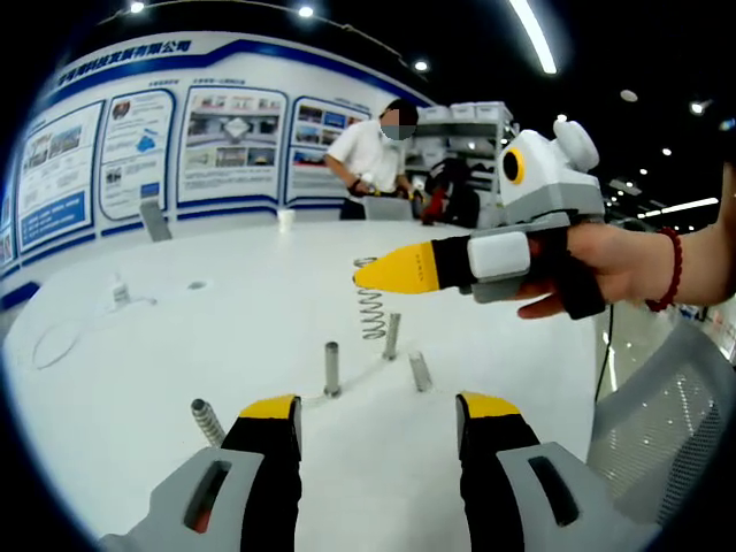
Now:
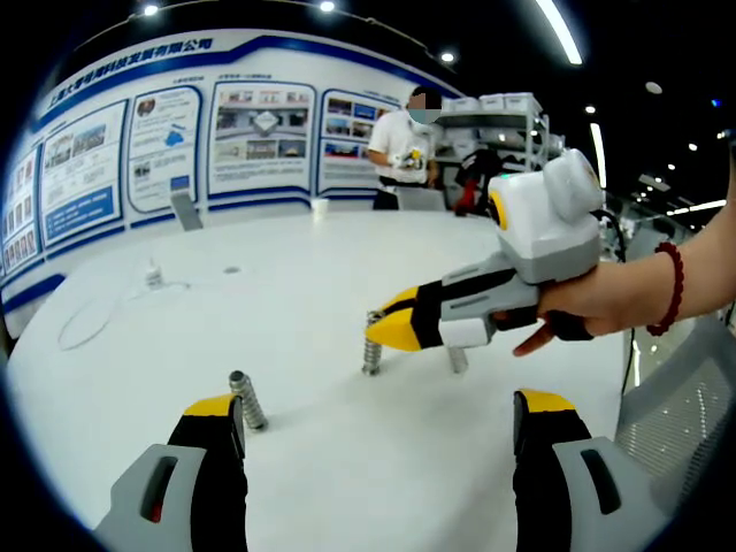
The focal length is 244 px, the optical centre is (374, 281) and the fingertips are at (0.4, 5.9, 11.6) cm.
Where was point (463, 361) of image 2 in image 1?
[427, 379]
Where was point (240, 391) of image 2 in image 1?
[205, 418]
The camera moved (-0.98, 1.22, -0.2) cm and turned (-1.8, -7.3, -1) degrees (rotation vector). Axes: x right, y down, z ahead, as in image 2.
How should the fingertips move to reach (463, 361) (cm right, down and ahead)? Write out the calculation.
In image 1: (427, 379)
Lens distortion: small
Without the rotation = (427, 379) rotated by (1.8, 7.3, 1) degrees = (458, 375)
Parallax in y = 375 - 361 = 14 px
Pixels from centre = 375 - 281 = 94 px
Depth = (focal length * move down - pixels from centre * move ahead) / parallax = (244 * 1.22 - 94 * (-0.2)) / 14 = (297.68 - (-18.8)) / 14 = 316.48 / 14 = 22.6 cm
Right of the camera: about 9.1 cm
Down from the camera: about 8.0 cm
Offset = (right, down, depth) - fingertips = (9.1, 8.0, 22.6) - (0.4, 5.9, 11.6) = (8.7, 2.1, 11.0) cm
Between the fingers? no
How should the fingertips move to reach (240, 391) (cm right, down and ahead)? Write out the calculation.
In image 1: (205, 418)
Lens distortion: too large to triangulate
Depth: about 13.0 cm
Right of the camera: about -8.7 cm
Down from the camera: about 7.1 cm
Offset = (right, down, depth) - fingertips = (-8.7, 7.1, 13.0) - (0.4, 5.9, 11.6) = (-9.1, 1.2, 1.4) cm
Between the fingers? no
